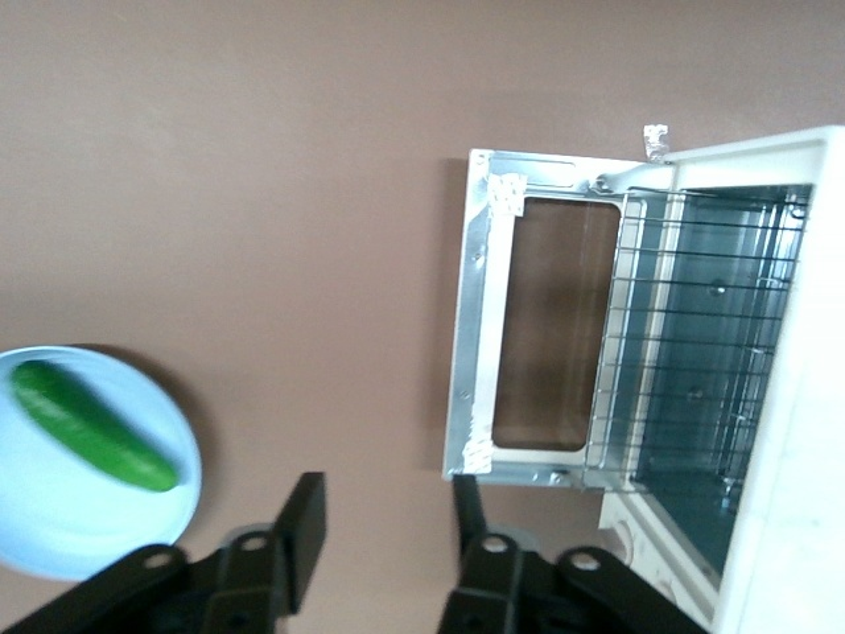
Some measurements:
> do i go right to grab the cucumber? (Y/N)
N
